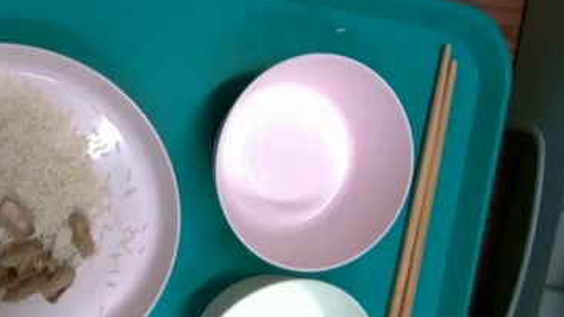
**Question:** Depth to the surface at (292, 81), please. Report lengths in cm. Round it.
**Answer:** The surface at (292, 81) sits about 31 cm away.

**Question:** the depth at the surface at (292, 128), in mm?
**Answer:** About 323 mm.

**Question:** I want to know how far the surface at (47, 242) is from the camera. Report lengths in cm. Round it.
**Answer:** It's 26 cm away.

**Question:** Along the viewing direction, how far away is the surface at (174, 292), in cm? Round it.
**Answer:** About 31 cm.

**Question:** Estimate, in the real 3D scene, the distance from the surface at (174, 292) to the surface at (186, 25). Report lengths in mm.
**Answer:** My estimate is 163 mm.

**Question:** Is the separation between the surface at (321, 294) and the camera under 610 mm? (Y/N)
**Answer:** Y

